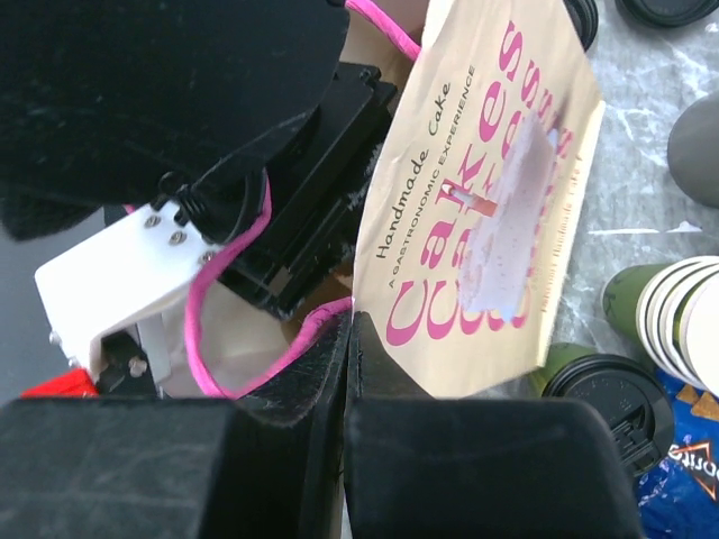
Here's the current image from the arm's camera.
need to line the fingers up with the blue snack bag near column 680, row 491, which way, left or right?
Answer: right
